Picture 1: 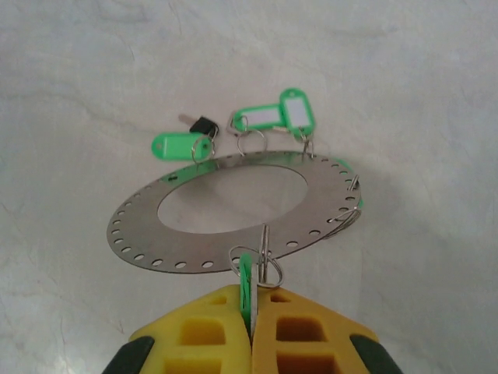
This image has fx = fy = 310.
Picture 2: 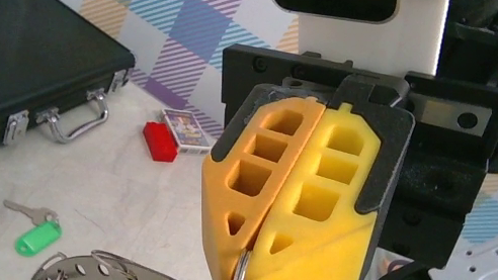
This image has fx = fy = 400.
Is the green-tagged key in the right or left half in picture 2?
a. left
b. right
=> a
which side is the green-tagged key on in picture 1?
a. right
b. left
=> b
